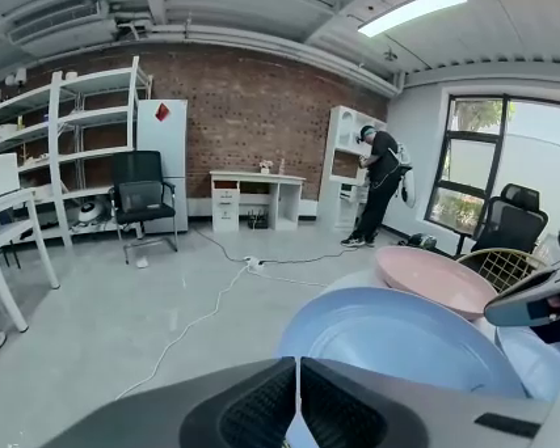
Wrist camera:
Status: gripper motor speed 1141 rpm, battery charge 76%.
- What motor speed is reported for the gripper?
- 1141 rpm
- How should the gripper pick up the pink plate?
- It should grasp the plate gently by its rim and keep it level while lifting.
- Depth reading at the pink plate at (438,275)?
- Depth: 0.34 meters.
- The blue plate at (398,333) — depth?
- 0.15 meters.
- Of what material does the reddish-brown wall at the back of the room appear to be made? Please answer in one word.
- Brick
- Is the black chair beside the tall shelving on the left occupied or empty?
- The chair is empty.
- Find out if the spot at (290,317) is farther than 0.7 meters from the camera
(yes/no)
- yes
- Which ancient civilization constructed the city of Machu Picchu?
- The Inca civilization
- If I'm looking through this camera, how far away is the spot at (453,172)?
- Somewhere near 2.42 meters.
